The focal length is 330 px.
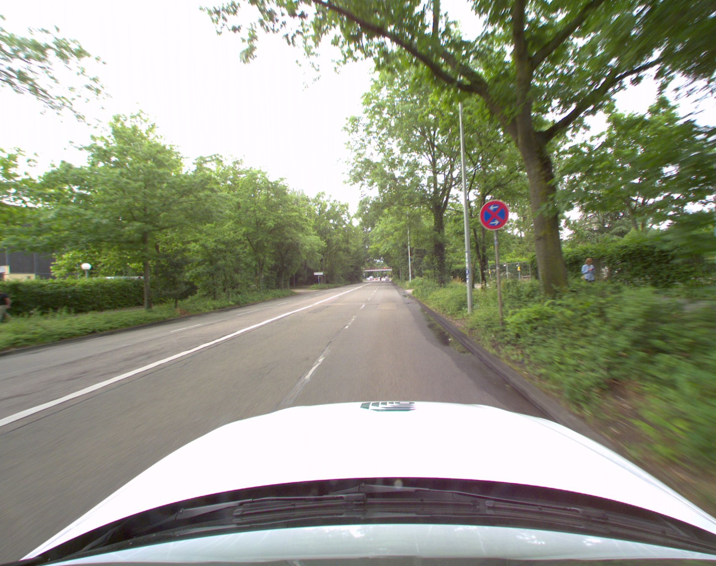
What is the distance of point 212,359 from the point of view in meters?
6.39

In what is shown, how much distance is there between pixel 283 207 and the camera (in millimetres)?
29541

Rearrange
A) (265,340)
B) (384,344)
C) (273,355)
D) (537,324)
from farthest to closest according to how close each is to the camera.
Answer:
(265,340) → (384,344) → (273,355) → (537,324)

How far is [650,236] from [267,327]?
9405 millimetres

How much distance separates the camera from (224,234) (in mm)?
20824

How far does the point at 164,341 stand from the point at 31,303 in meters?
16.0

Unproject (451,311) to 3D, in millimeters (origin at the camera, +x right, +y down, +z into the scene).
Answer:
(3181, 955, 11038)

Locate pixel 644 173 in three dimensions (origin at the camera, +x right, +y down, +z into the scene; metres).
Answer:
(3.05, -1.15, 3.28)

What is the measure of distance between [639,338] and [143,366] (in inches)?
293

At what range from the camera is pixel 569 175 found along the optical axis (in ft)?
20.3

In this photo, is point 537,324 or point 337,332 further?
point 337,332

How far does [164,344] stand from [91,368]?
7.53 ft

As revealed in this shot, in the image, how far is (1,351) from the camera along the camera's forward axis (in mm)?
9611

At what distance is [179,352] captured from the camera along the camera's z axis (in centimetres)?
719

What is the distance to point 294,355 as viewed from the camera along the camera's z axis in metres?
6.47

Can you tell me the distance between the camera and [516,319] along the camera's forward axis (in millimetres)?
5705

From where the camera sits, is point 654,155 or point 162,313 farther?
point 162,313

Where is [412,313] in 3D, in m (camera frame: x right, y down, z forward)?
(2.24, 1.20, 13.36)

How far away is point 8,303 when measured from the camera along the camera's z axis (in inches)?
665

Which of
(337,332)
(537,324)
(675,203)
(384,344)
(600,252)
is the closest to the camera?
(675,203)

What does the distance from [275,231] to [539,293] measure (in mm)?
29397

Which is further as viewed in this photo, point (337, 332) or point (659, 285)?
point (337, 332)

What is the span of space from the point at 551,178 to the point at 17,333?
14912 millimetres
